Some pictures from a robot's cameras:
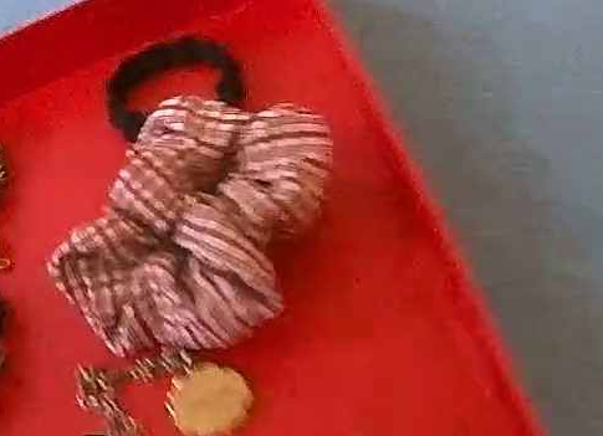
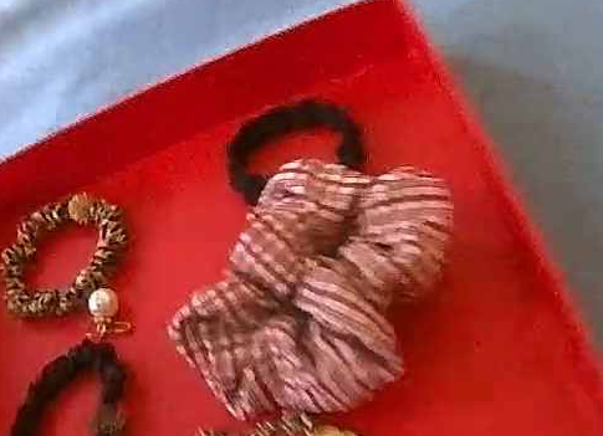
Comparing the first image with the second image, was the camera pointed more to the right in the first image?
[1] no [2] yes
[2] yes
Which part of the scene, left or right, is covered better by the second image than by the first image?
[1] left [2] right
[1] left
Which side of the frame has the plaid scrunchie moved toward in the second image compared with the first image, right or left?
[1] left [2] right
[2] right
